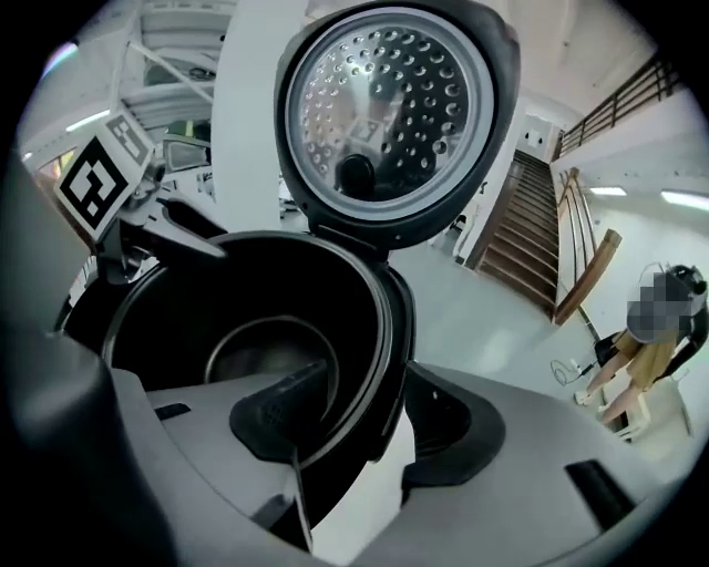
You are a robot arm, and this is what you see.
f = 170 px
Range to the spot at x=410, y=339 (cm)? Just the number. 13.2
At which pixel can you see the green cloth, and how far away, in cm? not in the image
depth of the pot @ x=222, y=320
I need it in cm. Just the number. 17.0
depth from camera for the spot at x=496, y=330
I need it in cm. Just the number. 116.8
